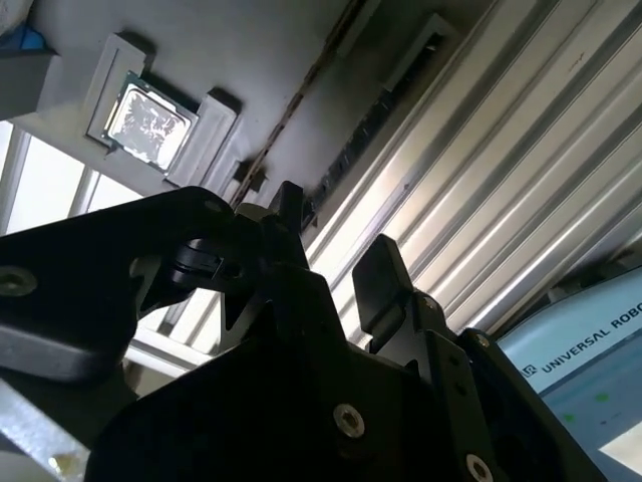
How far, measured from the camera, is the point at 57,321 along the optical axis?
6.3cm

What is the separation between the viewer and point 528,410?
89 mm

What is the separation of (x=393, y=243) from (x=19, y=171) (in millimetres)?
220

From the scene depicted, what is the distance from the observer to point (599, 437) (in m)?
0.289

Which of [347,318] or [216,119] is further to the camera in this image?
[347,318]

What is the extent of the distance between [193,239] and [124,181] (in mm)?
151

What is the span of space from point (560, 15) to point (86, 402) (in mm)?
236

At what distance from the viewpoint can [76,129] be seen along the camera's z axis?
0.650 feet

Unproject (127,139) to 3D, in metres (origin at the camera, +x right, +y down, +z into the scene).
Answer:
(-0.096, -0.051, 0.197)

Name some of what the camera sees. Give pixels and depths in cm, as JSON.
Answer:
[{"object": "ram", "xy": [377, 126], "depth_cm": 19.8}, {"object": "chip", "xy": [151, 122], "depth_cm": 19.3}]

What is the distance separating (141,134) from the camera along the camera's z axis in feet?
0.641

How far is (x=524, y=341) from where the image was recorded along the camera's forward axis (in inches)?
9.58

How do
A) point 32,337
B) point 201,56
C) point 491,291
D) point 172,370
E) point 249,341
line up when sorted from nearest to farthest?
point 32,337
point 249,341
point 201,56
point 491,291
point 172,370

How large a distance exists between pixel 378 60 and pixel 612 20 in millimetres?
113

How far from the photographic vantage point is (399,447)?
0.068m

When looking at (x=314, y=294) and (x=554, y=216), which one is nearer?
(x=314, y=294)

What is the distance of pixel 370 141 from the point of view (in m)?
0.202

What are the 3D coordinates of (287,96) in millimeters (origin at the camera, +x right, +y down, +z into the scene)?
(-16, -72, 198)
